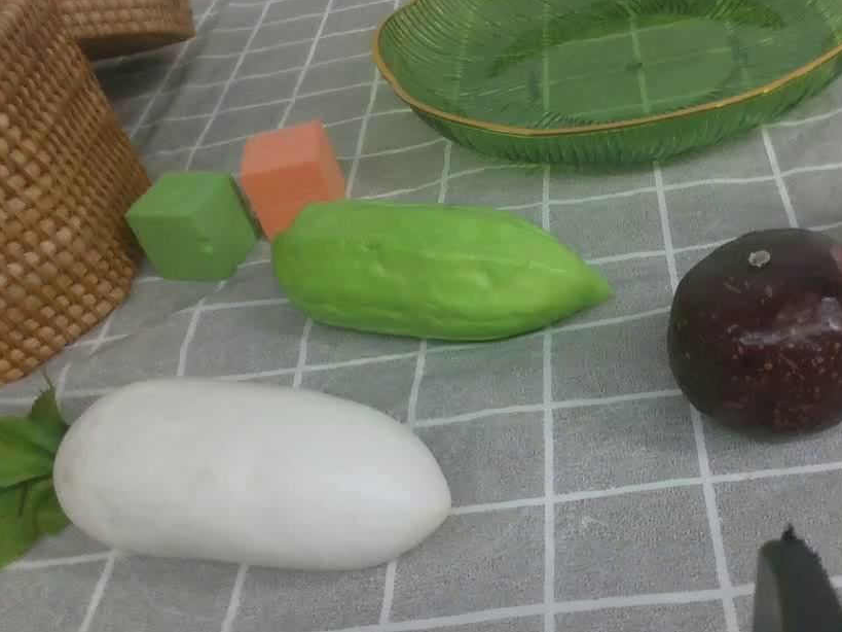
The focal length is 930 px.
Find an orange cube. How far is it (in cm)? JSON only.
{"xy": [291, 178], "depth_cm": 40.6}
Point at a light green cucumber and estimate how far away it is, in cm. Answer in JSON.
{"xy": [451, 273], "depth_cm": 31.5}
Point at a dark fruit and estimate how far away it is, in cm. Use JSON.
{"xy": [780, 307], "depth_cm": 25.6}
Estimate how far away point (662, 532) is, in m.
0.27
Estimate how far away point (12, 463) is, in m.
0.32
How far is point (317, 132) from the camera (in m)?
0.42
